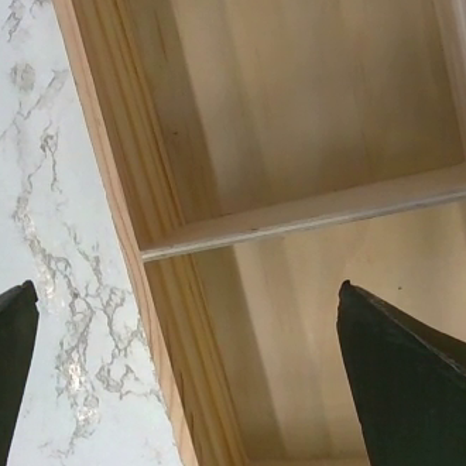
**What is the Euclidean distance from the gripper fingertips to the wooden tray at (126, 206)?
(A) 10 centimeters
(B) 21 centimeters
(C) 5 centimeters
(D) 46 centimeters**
(C) 5 centimeters

